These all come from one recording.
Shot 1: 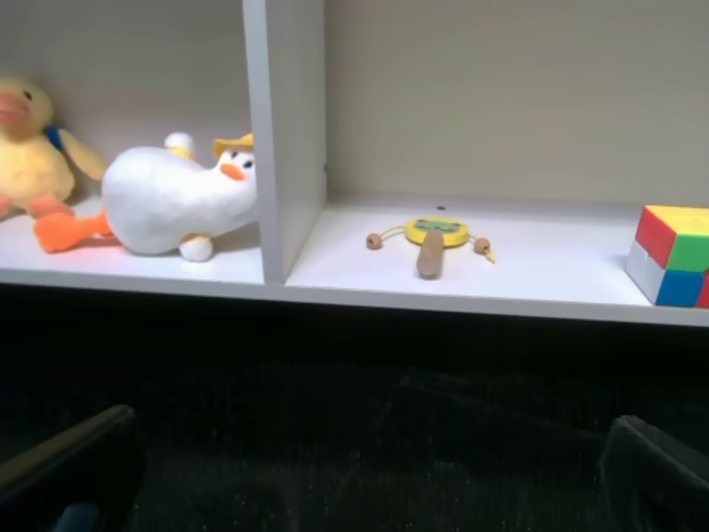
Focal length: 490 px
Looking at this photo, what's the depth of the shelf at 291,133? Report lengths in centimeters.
~33.6 cm.
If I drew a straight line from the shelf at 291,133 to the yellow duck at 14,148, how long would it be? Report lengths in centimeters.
~23.7 cm.
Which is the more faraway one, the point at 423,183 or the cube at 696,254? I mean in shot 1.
The point at 423,183.
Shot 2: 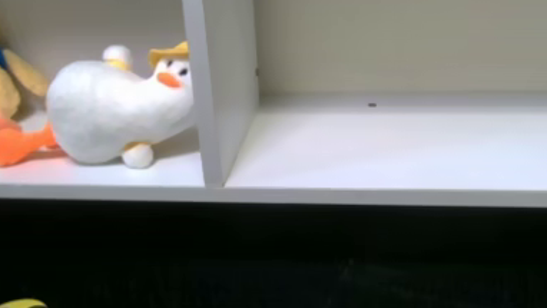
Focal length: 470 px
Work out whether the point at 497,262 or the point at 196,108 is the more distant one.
The point at 497,262.
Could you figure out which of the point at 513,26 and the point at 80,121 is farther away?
The point at 513,26.
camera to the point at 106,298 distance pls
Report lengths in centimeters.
~36.4 cm.
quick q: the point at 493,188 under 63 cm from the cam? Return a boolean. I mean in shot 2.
True
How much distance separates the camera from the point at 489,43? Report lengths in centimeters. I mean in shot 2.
~44.0 cm.
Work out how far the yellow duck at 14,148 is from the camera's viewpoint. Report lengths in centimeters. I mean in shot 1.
~39.7 cm.
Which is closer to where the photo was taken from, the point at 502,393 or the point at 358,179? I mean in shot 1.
The point at 502,393.
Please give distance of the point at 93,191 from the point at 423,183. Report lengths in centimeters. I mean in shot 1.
~30.4 cm.
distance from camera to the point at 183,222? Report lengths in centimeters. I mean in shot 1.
~33.5 cm.
